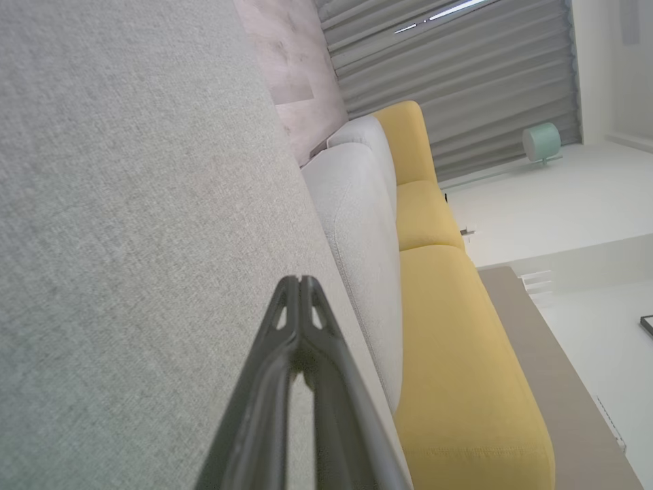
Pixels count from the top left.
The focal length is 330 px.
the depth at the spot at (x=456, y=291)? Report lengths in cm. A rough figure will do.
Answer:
130 cm
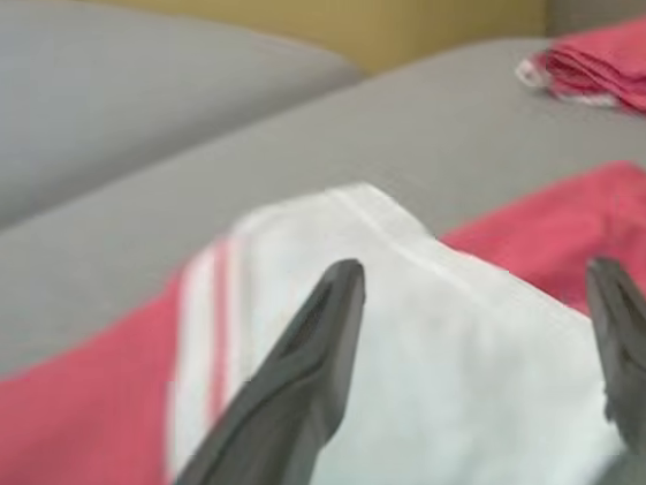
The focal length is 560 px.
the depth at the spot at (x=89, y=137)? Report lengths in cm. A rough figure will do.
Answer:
55 cm
